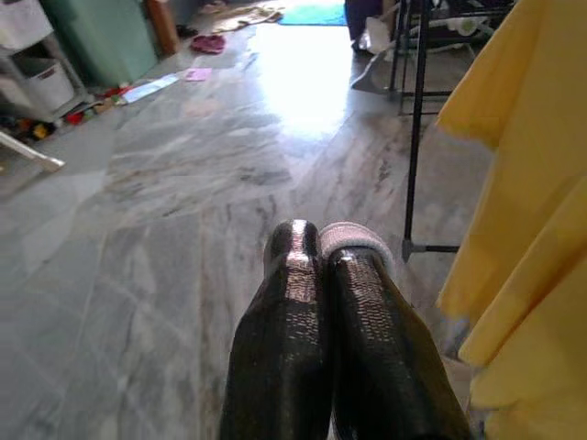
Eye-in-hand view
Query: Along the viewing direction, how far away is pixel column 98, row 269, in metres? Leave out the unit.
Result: 1.052
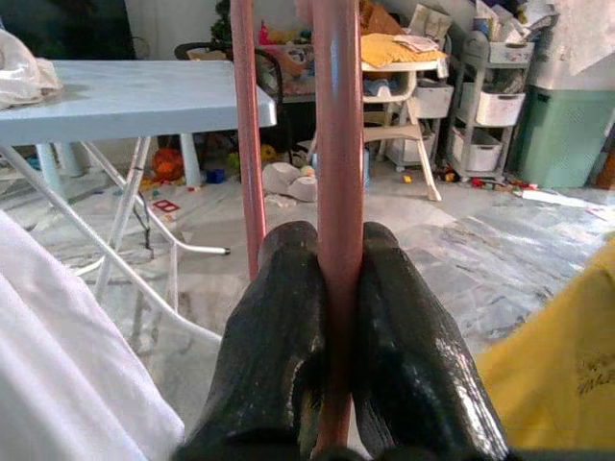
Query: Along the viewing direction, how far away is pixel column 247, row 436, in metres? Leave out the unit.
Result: 0.065
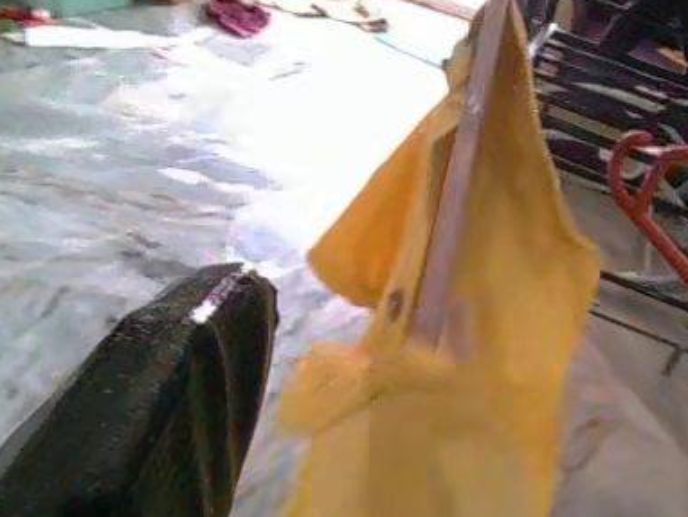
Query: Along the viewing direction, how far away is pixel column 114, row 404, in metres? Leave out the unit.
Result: 0.067
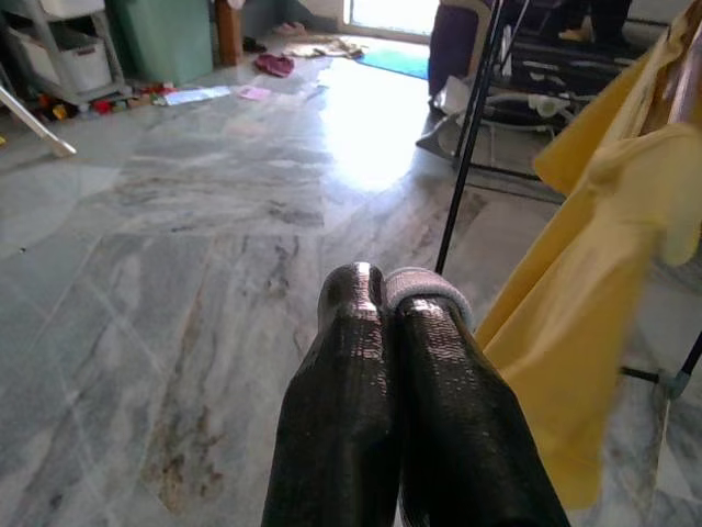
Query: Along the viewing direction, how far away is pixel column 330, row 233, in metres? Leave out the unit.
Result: 1.286
